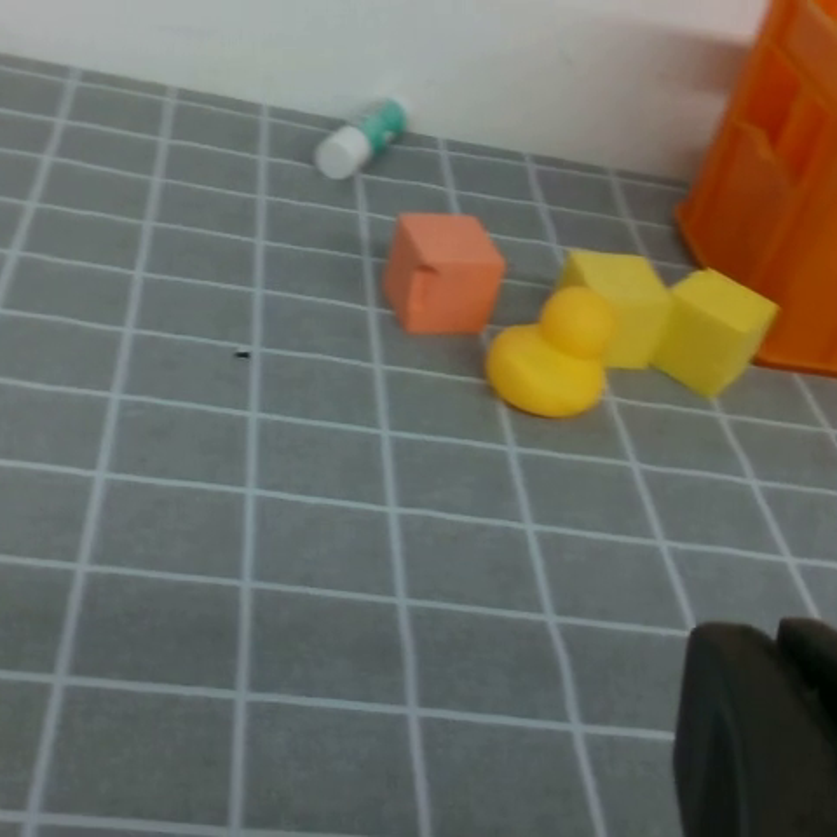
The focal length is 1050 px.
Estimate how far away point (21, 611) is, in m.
0.31
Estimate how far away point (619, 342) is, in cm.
45.4
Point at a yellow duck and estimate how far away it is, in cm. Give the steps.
Location: (544, 367)
Opposite edges: (538, 413), (560, 291)
Size in pixels = √((560 − 538)² + (413 − 291)²) = 124 px
True size ≈ 5.2 cm
Depth = focal length × true size / size in pixels = 1050 × 5.2 / 124 = 44.0 cm
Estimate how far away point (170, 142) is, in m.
0.54
